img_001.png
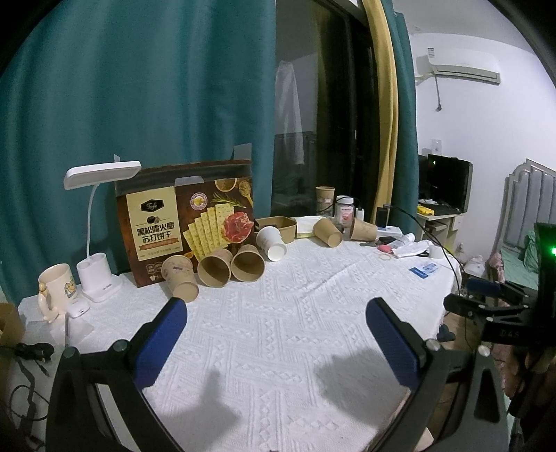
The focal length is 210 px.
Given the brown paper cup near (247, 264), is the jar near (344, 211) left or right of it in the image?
right
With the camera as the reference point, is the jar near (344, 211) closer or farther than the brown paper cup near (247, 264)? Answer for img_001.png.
farther
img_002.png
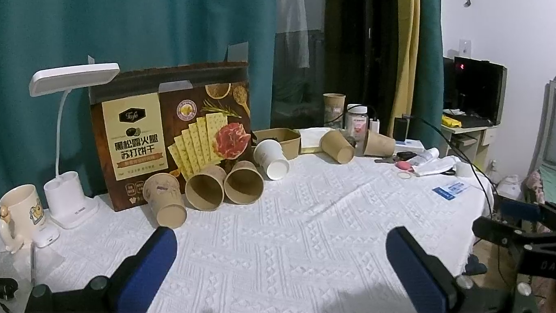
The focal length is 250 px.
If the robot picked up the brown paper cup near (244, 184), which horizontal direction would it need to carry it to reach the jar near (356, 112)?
right
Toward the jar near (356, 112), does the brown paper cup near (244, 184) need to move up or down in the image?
up
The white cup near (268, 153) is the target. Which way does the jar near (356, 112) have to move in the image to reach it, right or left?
left
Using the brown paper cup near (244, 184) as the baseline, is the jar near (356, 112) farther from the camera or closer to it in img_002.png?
farther
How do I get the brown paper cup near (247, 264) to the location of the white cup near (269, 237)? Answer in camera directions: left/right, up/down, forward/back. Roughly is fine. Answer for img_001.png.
0.05 m to the right, 0.06 m up, 0.06 m forward
